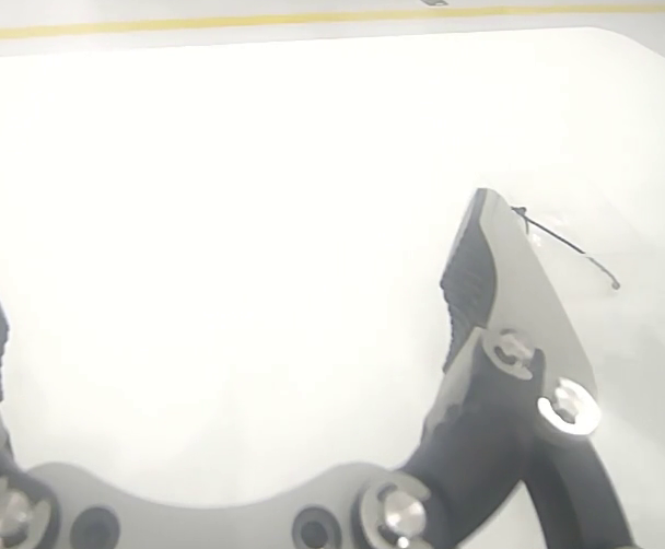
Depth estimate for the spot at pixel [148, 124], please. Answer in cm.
46.9 cm.
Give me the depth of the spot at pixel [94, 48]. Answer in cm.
180.1 cm.
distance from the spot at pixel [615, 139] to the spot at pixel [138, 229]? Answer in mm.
523 mm.
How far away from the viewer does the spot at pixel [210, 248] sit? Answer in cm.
38.5 cm.
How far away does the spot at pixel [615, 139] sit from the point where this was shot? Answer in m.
0.617 m.
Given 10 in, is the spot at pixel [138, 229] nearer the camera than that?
No.
